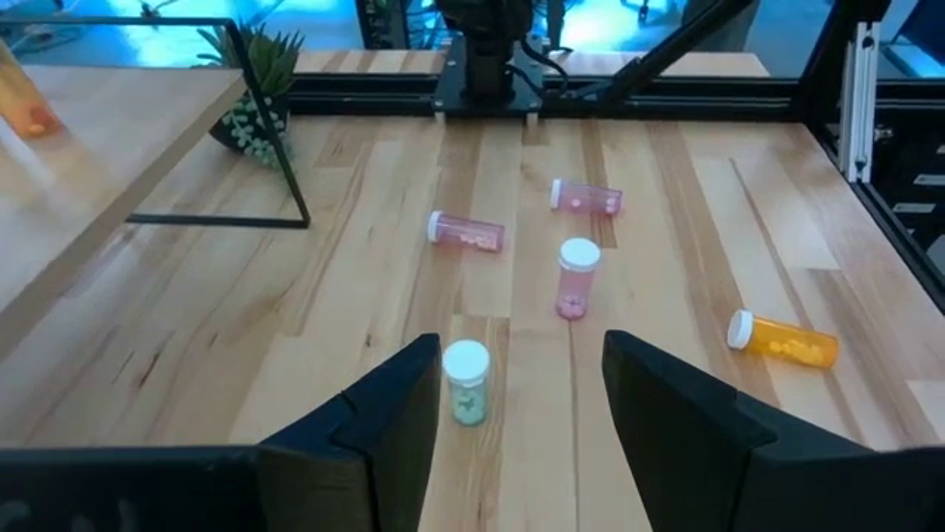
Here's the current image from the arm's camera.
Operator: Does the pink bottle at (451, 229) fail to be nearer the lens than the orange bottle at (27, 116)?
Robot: yes
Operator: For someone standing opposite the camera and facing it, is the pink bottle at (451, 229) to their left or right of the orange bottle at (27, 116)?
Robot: left
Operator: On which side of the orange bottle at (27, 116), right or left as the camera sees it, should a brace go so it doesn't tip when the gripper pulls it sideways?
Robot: right
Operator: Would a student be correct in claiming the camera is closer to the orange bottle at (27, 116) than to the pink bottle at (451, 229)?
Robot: yes
